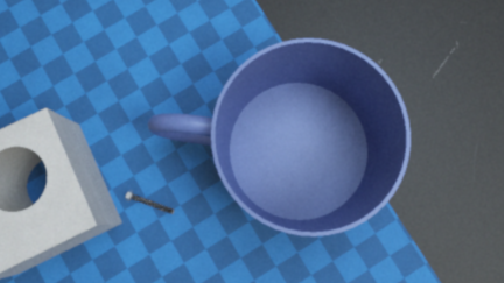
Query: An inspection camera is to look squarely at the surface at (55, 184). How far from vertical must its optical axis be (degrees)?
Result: 0
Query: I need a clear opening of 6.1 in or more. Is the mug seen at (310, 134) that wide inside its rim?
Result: no
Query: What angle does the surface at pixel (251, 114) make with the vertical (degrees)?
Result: 90
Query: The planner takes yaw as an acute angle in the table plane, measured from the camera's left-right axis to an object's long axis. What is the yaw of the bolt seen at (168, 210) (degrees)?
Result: 20
